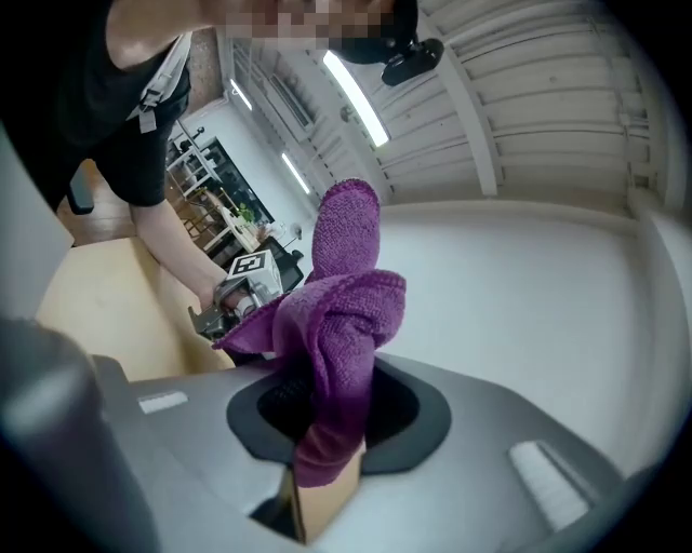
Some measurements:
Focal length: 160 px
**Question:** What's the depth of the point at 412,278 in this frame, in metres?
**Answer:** 1.254 metres.

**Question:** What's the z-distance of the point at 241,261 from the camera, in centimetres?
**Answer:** 24.3 centimetres.

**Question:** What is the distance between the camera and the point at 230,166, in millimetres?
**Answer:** 3501 millimetres.

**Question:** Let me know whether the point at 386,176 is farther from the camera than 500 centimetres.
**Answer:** No.

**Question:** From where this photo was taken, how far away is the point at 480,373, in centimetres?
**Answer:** 53.5 centimetres.

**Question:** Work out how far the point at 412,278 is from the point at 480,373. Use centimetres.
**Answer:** 82.6 centimetres.

